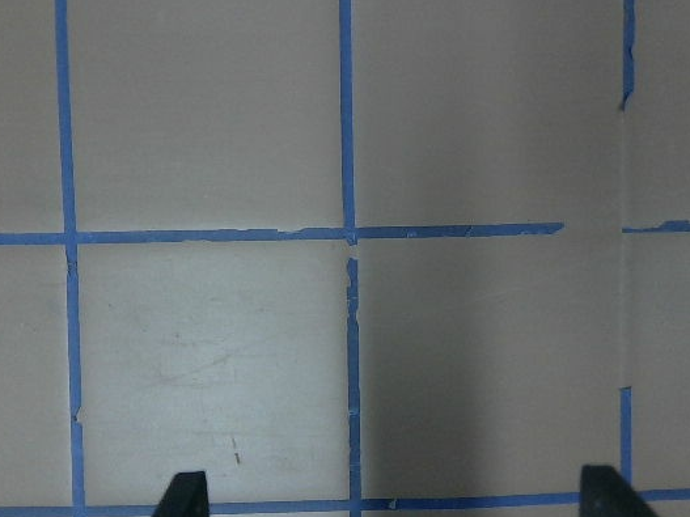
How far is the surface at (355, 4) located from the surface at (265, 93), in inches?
4.1
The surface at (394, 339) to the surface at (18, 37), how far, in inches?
15.8
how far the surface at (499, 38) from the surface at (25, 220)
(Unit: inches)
16.8
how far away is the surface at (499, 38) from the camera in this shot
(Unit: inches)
20.2
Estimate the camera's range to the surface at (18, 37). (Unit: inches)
19.8
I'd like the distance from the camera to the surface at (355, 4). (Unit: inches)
20.0
